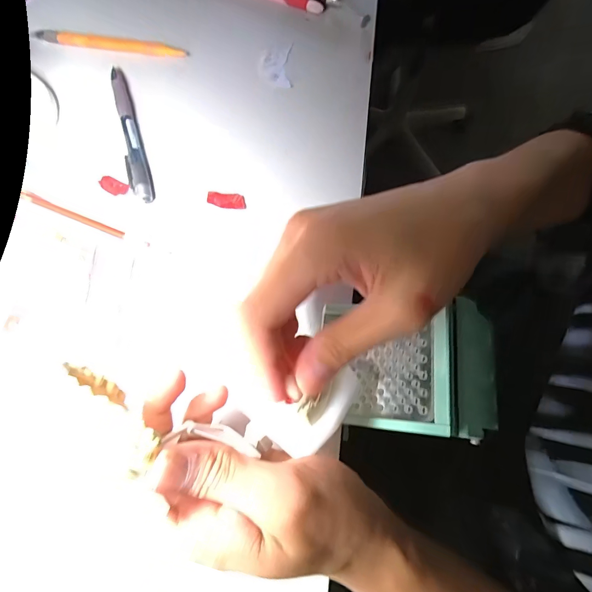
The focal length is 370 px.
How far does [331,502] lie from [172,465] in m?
0.067

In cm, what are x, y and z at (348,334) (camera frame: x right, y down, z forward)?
(2.4, 1.8, 17.0)

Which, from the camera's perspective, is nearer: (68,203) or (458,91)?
(68,203)

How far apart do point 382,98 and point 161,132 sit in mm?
1105

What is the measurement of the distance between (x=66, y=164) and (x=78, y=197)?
0.121 ft

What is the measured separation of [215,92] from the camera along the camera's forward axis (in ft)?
1.063

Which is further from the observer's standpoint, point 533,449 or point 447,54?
point 447,54

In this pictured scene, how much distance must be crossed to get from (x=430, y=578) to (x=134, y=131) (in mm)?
351

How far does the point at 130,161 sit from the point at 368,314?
23.4 centimetres

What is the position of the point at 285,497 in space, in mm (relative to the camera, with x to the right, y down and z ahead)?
(-4, 80, 149)

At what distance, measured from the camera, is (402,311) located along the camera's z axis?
15.8 cm

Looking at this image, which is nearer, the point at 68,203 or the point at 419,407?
the point at 419,407

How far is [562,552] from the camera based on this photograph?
0.257 m

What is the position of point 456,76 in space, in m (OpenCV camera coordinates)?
(0.485, -0.662, 1.126)

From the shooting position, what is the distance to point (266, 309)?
0.501 ft

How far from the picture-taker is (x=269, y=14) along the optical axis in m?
0.345

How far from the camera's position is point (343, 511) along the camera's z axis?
0.522 feet

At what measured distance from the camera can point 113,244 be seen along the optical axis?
0.277 m

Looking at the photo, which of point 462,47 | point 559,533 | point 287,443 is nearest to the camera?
point 287,443

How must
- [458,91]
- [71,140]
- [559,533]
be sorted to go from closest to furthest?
1. [559,533]
2. [71,140]
3. [458,91]

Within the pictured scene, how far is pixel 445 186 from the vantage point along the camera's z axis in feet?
0.573

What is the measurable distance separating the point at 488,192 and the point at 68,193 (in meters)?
0.293

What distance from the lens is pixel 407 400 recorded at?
0.201 m
